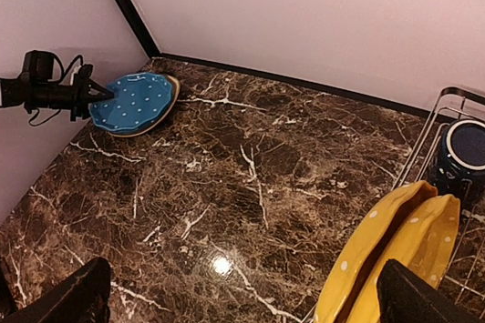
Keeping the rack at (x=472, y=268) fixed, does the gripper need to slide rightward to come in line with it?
yes

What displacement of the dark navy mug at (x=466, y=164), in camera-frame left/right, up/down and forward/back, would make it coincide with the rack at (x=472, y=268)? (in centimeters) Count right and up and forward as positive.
(4.6, -13.9, 1.2)

